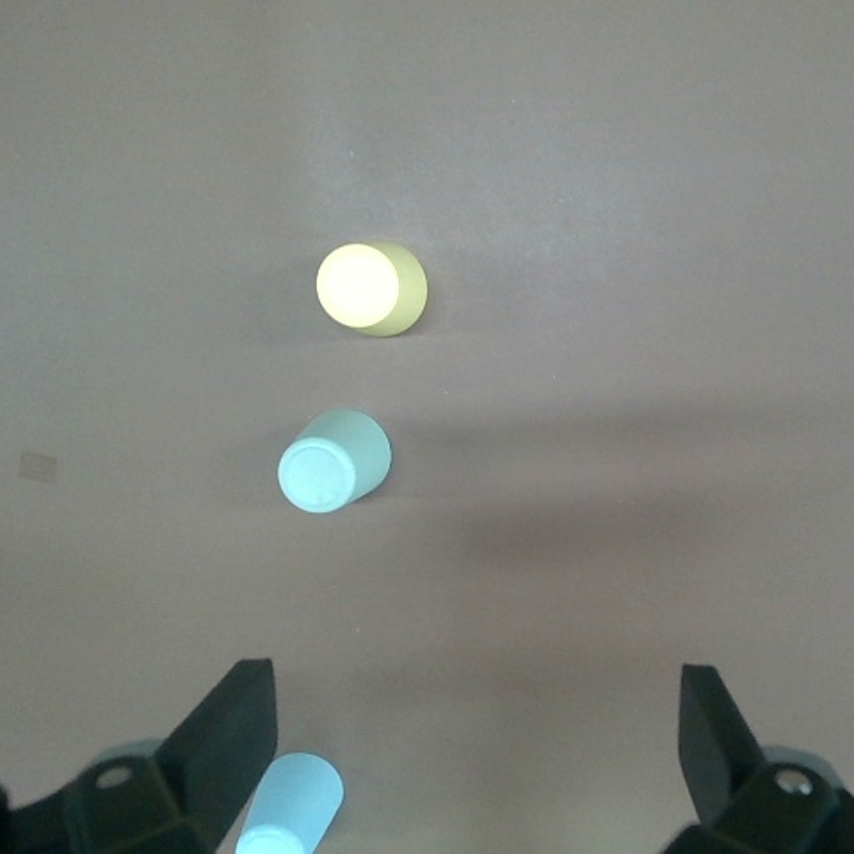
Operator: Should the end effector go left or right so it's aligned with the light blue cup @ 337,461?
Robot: left
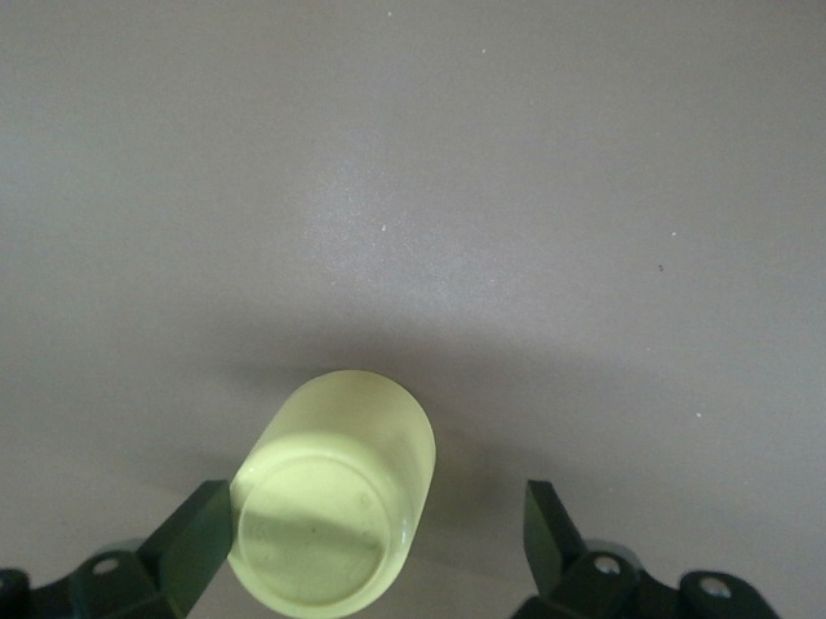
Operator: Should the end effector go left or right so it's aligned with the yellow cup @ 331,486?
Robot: left
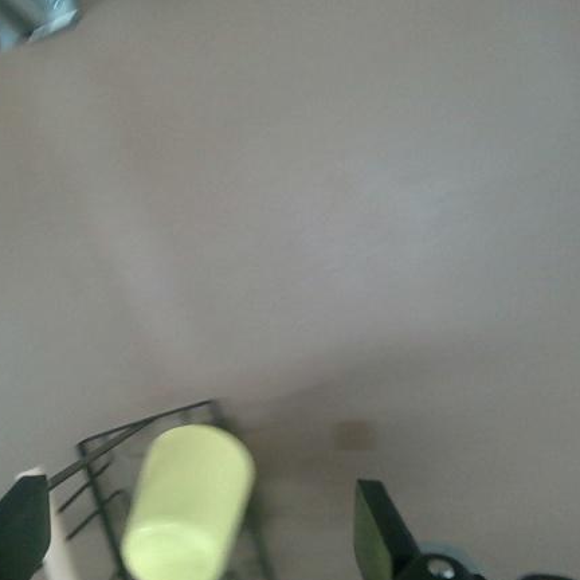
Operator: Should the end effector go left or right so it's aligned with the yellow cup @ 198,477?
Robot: left
